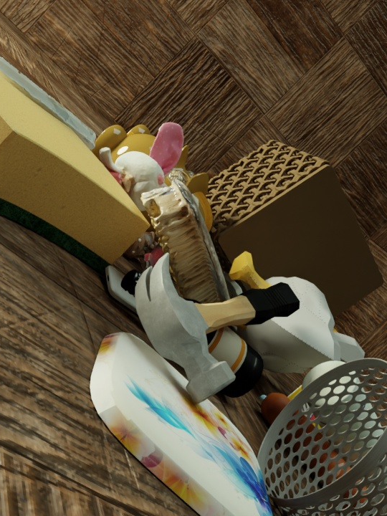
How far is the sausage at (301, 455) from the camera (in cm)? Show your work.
Edges: (273, 392), (310, 505)
Physical size ~ 13.9 cm
Apparent size = sqrt((310 - 273)**2 + (505 - 392)**2) = 119 px
Focal length ~ 660 px
Depth = focal length * physical size / apparent size = 660 * 13.9 / 119 = 77.1 cm
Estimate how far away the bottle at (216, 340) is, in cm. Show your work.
Edges: (132, 269), (251, 390)
Physical size ~ 17.9 cm
Apparent size = sqrt((251 - 132)**2 + (390 - 269)**2) = 170 px
Depth = focal length * physical size / apparent size = 660 * 17.9 / 170 = 69.5 cm
